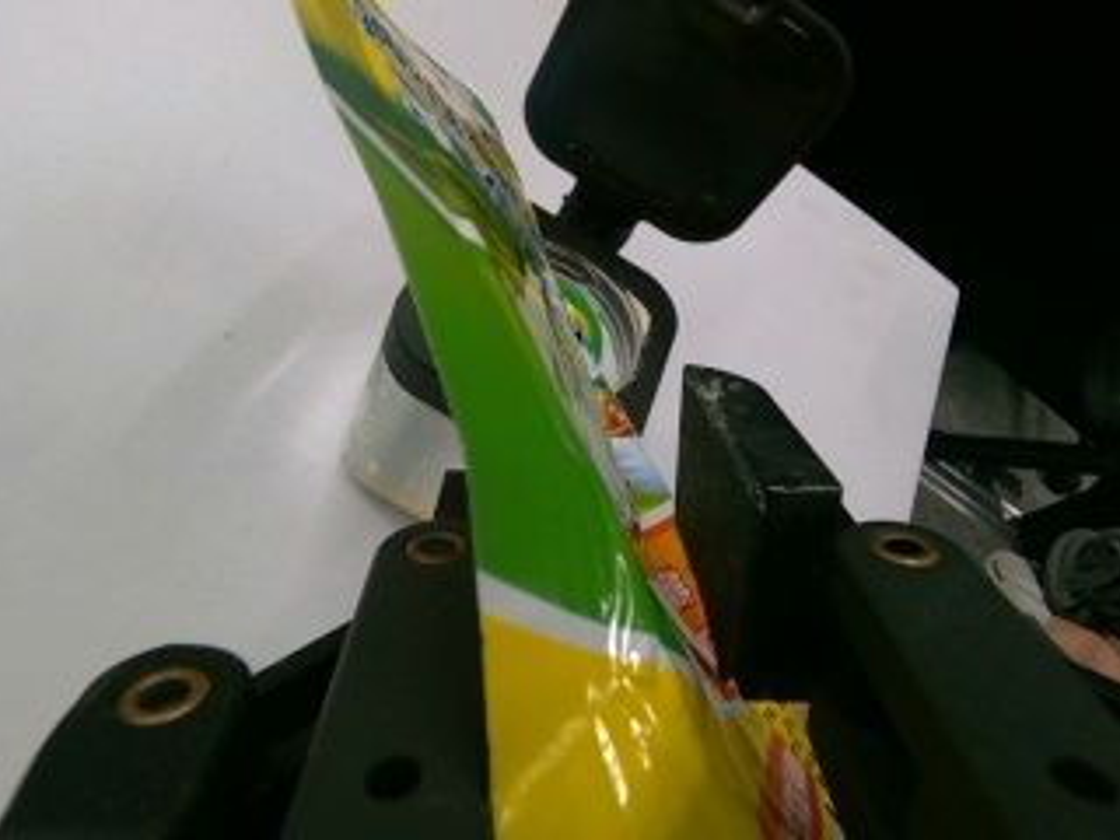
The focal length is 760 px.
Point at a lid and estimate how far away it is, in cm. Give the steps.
Position in the image: (687, 89)
Edges: (530, 124), (827, 124)
Span in the image = 827 - 530 = 297 px
True span ≈ 8.1 cm
Depth = focal length · true span / span in the image = 760 · 8.1 / 297 = 20.7 cm
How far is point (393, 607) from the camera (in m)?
0.07
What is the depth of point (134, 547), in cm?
21.8
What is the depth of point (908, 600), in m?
0.07
